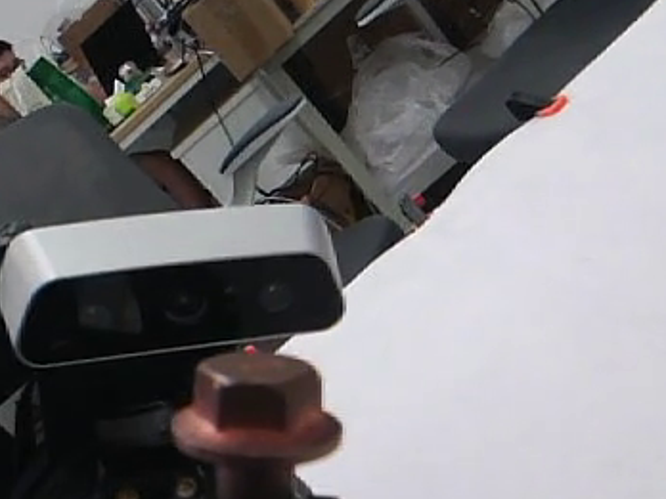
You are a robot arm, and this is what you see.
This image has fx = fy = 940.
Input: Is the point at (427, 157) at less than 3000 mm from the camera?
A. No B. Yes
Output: B.
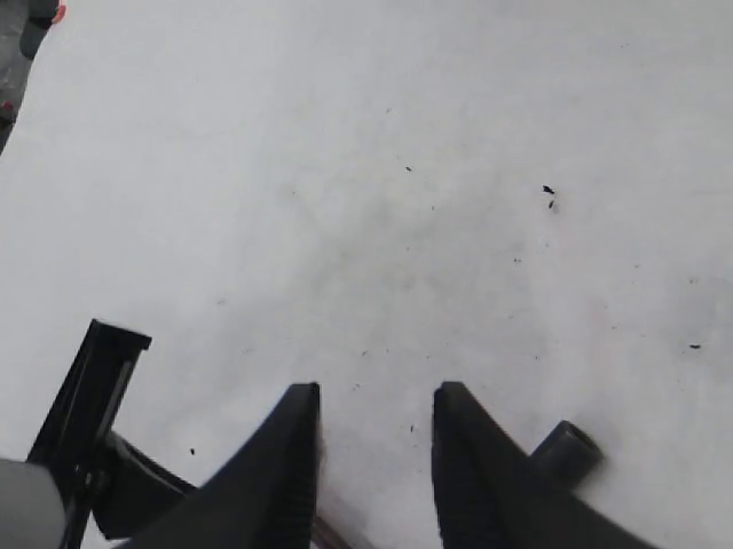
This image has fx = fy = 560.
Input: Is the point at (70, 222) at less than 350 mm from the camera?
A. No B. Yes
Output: A.
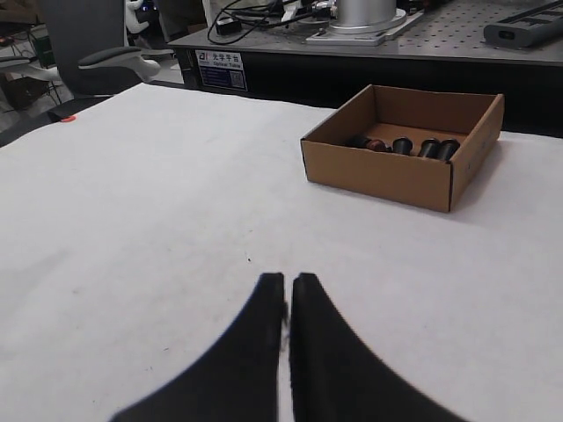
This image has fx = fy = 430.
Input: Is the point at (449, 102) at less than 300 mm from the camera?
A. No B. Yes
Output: A.
